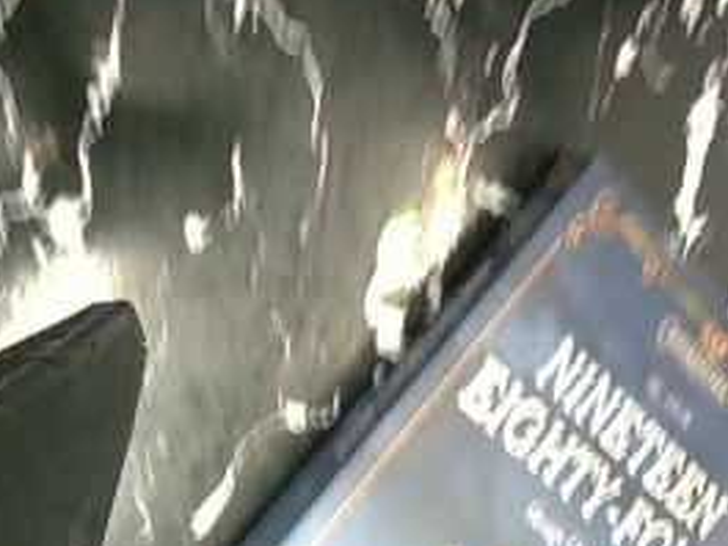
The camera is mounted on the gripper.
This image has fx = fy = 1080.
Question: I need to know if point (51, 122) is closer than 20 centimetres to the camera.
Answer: no

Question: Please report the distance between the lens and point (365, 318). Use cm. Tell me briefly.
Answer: Point (365, 318) sits 29.5 centimetres from the camera.

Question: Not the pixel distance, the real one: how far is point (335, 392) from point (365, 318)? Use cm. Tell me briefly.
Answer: The actual distance between point (335, 392) and point (365, 318) is close to 2.2 centimetres.

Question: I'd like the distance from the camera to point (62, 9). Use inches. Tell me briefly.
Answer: The z-distance from the camera to point (62, 9) is 9.7 inches.

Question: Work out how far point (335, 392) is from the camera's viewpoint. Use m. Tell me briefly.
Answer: Point (335, 392) appears at a camera distance of 0.296 metres.

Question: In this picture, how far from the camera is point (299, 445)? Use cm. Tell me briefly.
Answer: In this image, the depth of point (299, 445) is roughly 29.5 centimetres.

